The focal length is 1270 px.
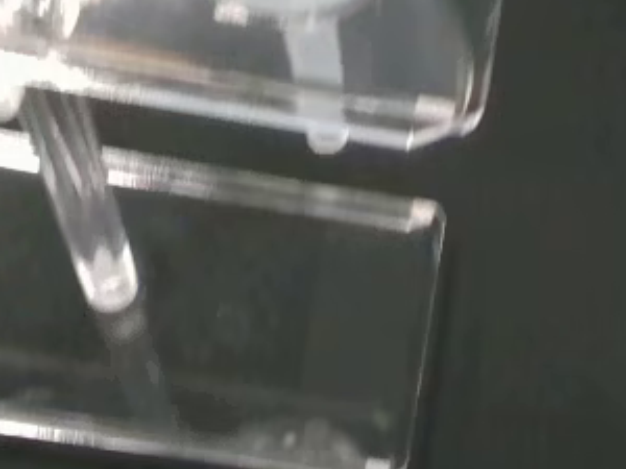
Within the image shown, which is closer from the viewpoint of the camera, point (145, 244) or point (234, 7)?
point (234, 7)

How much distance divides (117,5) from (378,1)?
47mm

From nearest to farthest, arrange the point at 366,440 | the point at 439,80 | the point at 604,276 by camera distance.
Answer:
the point at 439,80 → the point at 366,440 → the point at 604,276

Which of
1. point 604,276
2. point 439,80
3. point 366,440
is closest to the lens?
point 439,80

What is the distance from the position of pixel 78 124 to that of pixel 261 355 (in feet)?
0.365

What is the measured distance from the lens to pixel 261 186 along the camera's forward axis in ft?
1.410

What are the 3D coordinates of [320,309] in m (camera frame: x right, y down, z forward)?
(0.002, 0.024, 0.408)

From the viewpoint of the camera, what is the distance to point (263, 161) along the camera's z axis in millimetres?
434

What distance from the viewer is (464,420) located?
0.391 m

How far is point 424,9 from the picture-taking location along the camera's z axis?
0.233 meters

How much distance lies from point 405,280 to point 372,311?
0.052ft

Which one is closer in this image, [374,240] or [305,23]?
[305,23]

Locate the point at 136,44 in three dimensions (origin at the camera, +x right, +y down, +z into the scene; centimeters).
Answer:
(-3.1, -3.4, 23.2)

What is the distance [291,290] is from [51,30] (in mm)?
188

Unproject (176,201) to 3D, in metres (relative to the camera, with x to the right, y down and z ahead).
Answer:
(-0.044, -0.011, 0.426)

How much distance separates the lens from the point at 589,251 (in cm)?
42.1

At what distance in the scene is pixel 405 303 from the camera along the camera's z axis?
410mm

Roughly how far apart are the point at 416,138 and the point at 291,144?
21.3 cm

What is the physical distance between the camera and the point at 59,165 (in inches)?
13.09

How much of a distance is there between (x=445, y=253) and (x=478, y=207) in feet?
0.071

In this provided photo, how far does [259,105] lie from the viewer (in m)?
0.230

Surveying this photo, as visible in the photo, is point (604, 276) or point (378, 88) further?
point (604, 276)

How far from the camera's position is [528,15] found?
0.468 m
